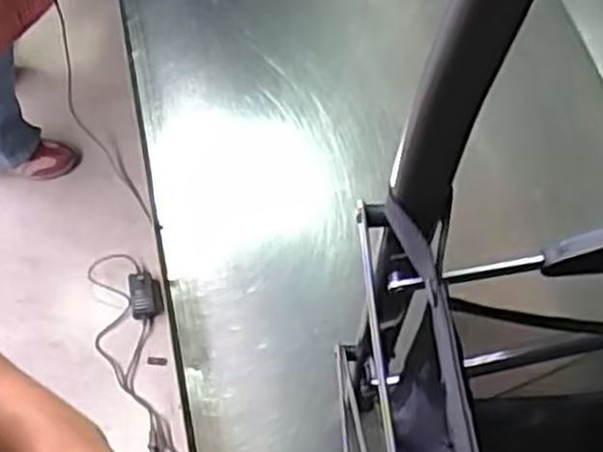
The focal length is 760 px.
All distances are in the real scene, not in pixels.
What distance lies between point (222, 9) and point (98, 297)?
29.05 inches

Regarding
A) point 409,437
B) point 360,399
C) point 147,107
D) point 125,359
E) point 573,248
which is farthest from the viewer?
point 125,359

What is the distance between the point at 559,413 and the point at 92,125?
1320 mm

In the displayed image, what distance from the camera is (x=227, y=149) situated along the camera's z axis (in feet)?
2.876

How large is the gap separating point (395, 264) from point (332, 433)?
0.939 ft

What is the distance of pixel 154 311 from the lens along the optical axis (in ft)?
4.963

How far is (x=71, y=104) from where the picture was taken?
1646 mm

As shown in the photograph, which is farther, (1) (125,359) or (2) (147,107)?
(1) (125,359)

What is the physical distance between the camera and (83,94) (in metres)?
1.663

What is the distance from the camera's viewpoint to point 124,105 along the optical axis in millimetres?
1673

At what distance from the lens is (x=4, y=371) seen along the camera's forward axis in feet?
1.096

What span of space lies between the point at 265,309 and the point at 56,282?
0.863 metres

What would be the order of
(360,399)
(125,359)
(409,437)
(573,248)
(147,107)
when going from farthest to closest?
(125,359) → (147,107) → (360,399) → (409,437) → (573,248)

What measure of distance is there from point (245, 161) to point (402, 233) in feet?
1.561

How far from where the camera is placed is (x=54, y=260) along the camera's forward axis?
4.993 feet

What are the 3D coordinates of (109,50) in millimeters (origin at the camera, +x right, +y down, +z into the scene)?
(-434, -394, 1694)

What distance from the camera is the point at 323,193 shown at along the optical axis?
859 mm

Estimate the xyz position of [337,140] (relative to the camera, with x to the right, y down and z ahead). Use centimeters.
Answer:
(3.5, -9.5, 89.9)

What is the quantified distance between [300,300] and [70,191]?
0.978 m

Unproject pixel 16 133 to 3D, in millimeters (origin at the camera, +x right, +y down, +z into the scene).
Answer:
(-607, -201, 1561)

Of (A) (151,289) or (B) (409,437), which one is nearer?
(B) (409,437)

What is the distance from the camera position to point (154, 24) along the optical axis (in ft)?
3.051

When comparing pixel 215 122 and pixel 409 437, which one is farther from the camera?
pixel 215 122
